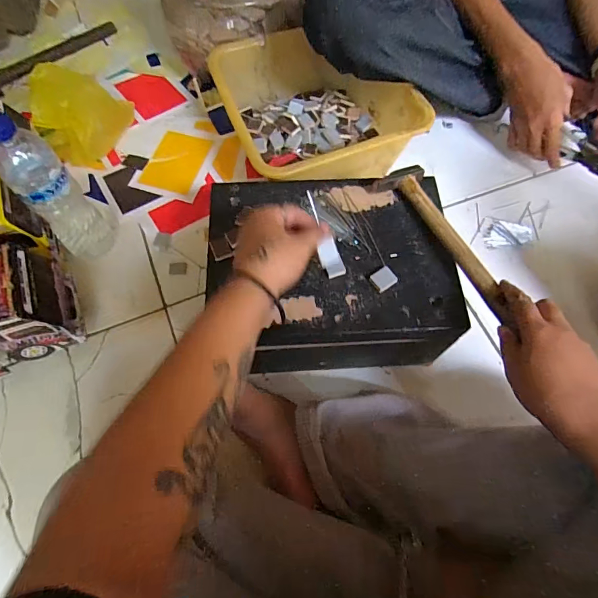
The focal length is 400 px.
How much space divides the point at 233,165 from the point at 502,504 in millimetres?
585

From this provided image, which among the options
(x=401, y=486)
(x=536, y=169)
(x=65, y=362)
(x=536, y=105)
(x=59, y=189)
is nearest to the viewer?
(x=401, y=486)

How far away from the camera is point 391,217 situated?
0.468 metres

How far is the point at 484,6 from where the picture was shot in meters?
0.579

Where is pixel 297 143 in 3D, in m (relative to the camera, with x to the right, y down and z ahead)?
(-0.002, -0.248, 0.634)

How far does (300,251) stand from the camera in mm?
327

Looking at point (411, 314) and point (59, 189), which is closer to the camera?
point (411, 314)

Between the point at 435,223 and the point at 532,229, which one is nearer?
the point at 435,223

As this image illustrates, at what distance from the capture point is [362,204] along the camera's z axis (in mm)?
477

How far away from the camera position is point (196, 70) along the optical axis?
0.690m

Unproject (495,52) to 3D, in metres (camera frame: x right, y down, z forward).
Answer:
(0.296, -0.370, 0.597)

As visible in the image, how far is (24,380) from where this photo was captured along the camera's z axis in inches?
20.50

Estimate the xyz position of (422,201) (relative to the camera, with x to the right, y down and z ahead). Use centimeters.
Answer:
(14.0, -11.1, 45.3)

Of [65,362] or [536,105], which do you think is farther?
[536,105]

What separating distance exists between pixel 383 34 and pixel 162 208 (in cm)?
39.9

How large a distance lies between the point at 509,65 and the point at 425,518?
62.6 centimetres

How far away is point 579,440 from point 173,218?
57.5cm

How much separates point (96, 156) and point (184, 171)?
0.488ft

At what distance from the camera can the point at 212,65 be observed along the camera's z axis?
58.9cm

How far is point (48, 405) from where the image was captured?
0.509 meters

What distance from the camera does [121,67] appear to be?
2.563 feet

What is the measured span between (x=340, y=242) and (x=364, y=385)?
7.78 inches

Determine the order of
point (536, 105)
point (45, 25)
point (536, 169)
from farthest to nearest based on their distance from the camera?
point (45, 25), point (536, 169), point (536, 105)
